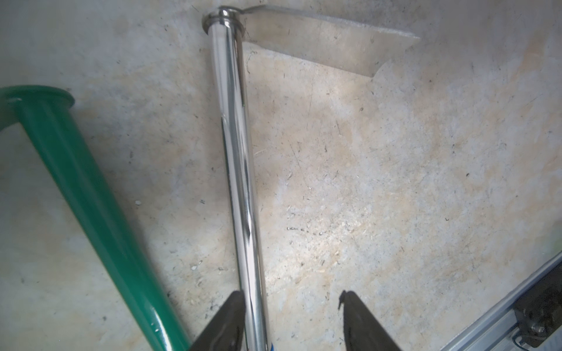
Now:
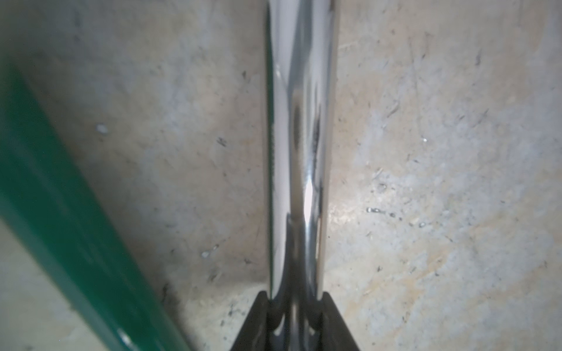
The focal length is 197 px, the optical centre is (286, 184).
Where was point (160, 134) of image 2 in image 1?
[169, 201]
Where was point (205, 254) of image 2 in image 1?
[193, 268]
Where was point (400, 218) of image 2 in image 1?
[307, 231]
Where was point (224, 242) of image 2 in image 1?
[205, 258]
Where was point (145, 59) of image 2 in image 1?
[163, 167]
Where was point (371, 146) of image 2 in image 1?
[282, 194]
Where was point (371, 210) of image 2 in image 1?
[289, 228]
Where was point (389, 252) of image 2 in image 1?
[305, 253]
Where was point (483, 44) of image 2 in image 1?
[326, 142]
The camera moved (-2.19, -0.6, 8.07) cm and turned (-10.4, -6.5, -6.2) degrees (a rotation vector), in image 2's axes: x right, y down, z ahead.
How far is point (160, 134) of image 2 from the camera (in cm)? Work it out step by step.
In image 1: (169, 201)
Lens distortion: small
With the camera's turn undone = (169, 201) rotated by (10.4, 6.5, 6.2) degrees = (198, 154)
Disparity in x = 198 - 160 = 38 px
Pixels from centre = 198 - 286 = -88 px
Depth = (focal length * move right - pixels from centre * move ahead) / disparity = (197 * (-2.19) - (-88) * 8.07) / 38 = (-431.43 - (-710.16)) / 38 = 278.73 / 38 = 7.3 cm
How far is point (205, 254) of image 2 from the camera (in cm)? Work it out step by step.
In image 1: (193, 268)
Lens distortion: small
With the camera's turn undone = (193, 268) rotated by (10.4, 6.5, 6.2) degrees = (217, 217)
Disparity in y = 217 - 254 = -37 px
Pixels from centre = 217 - 184 = 33 px
Depth = (focal length * move down - pixels from centre * move ahead) / disparity = (197 * (-0.6) - 33 * 8.07) / (-37) = (-118.2 - 266.31) / (-37) = -384.51 / (-37) = 10.4 cm
